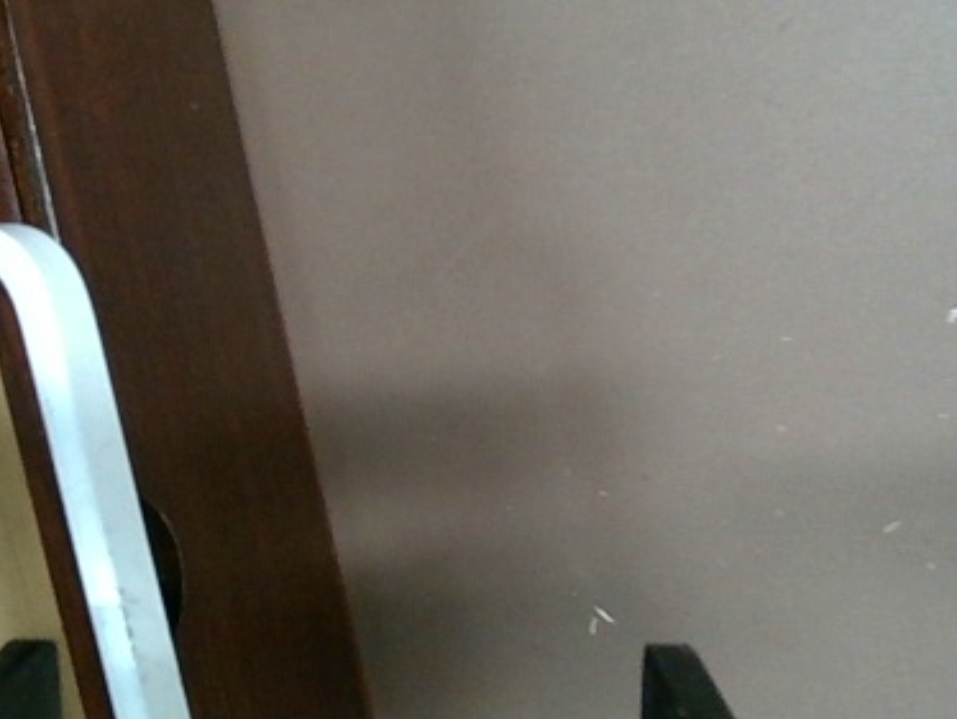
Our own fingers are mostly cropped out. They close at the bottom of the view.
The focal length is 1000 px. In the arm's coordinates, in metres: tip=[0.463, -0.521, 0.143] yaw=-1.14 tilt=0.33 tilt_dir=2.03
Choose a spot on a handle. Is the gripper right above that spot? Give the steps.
Handle: pixel (98, 492)
Where the gripper would land: (538, 472)
Offset right in the image ≈ -0.047 m
Offset up in the image ≈ 0.032 m, after correcting for the viewing angle (in raw pixels, the point is below the landing spot)
Image right, in the arm's axes = (cos(yaw), sin(yaw)) = (cos(-1.14), sin(-1.14)) = (0.418, -0.909)
Image up, in the arm's axes = (-sin(yaw), cos(yaw)) = (0.909, 0.418)
Move = offset right × image right + offset up × image up = -0.047 × (0.418, -0.909) + 0.032 × (0.909, 0.418) = (0.009, 0.056) m
Goal = tip + move = (0.463, -0.521) + (0.009, 0.056) = (0.472, -0.465) m
Distance to move = √(0.009² + 0.056²) = 0.057 m
Lined up (within 0.02 m)? 0.057 ≥ 0.02, so no
